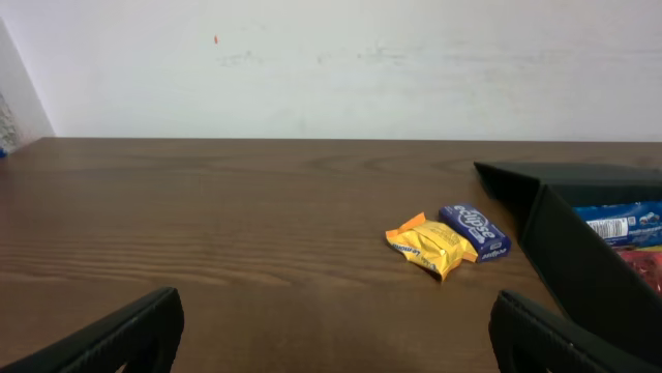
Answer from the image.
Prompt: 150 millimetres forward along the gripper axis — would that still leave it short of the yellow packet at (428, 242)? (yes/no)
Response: Yes

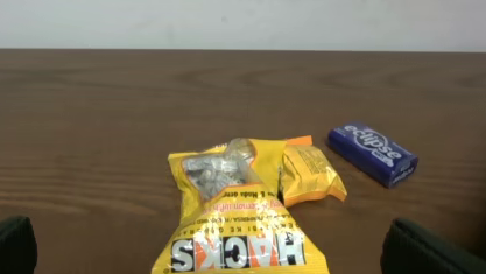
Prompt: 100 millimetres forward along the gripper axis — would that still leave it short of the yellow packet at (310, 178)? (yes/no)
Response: Yes

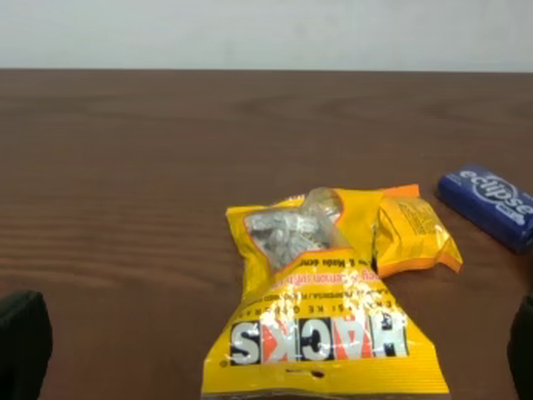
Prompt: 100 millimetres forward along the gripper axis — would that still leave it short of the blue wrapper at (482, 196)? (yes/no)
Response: Yes

